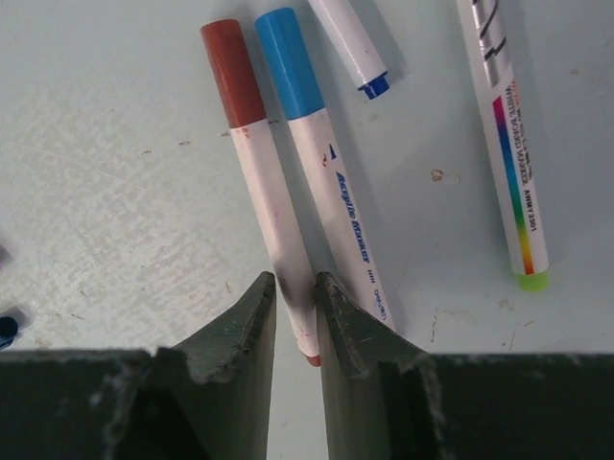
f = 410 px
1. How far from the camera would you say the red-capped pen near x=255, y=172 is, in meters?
Looks like 0.132 meters.
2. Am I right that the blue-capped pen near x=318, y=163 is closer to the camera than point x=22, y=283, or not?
yes
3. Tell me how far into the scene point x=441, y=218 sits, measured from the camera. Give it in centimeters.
About 13.9 centimeters.
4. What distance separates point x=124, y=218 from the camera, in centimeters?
About 15.5 centimeters.
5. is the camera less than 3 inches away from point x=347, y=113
no
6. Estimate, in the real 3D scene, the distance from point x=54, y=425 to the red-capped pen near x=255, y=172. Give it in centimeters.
10.7 centimeters or so.
